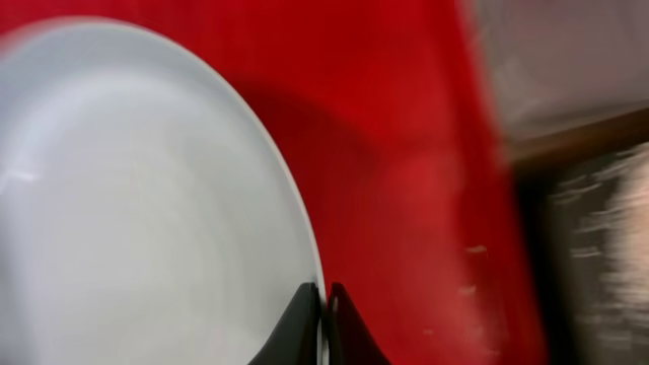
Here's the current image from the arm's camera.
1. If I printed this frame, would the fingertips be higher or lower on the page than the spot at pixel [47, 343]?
Higher.
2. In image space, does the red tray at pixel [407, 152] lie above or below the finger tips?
Above.
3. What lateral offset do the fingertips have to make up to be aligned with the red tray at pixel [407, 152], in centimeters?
Right 4.7 centimeters.
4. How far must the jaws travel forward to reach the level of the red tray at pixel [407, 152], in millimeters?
Around 106 millimeters.
